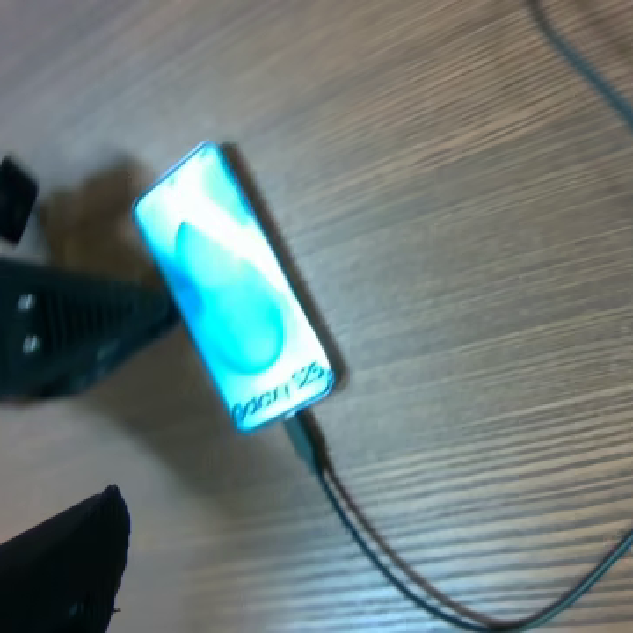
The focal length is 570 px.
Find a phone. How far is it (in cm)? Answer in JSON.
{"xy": [259, 345], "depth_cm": 29.9}
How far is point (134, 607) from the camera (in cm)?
36.0
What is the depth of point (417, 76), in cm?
26.4
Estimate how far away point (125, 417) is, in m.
0.346
